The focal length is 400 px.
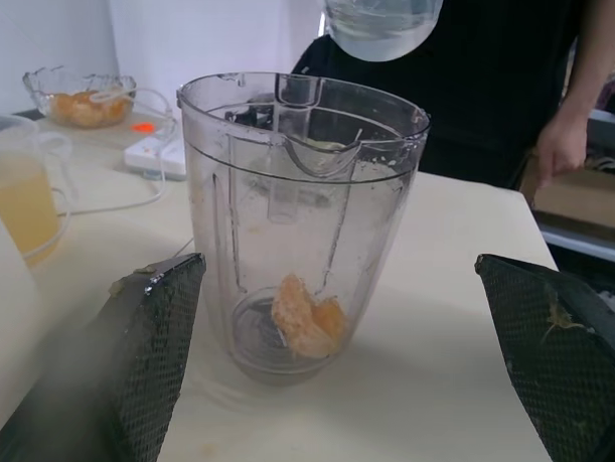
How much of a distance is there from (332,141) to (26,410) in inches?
9.39

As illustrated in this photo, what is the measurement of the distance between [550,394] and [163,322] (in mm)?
70

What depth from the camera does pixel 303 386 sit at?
0.874 feet

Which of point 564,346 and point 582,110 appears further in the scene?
point 582,110

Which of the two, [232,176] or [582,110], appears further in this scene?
[582,110]

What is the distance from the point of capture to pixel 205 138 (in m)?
0.173

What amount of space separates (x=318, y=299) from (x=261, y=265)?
0.041 meters

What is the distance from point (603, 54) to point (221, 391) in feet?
2.521

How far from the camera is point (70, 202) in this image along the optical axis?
427 mm

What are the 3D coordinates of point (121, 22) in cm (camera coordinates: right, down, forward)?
(-42.4, -47.6, 90.4)

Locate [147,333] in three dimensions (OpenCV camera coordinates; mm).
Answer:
(-26, 17, 65)

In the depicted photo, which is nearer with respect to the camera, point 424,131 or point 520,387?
point 520,387

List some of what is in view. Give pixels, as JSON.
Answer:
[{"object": "jar", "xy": [302, 218]}]

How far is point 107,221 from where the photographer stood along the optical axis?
1.334ft

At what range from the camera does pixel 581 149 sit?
2.212 ft

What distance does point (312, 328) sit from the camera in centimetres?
22.9

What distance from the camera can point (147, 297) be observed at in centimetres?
6.6

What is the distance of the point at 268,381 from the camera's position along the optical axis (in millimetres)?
254
